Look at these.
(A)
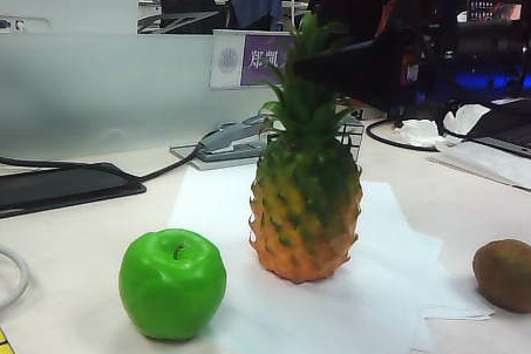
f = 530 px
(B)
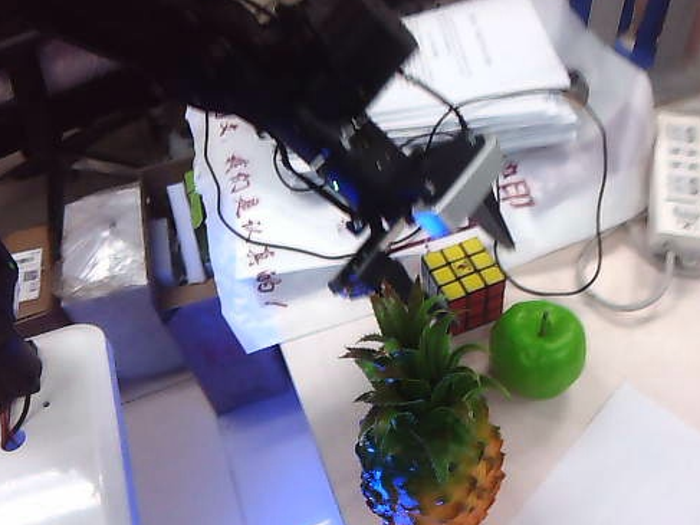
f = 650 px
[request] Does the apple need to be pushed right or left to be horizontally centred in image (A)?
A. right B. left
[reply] A.
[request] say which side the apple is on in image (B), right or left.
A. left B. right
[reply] B.
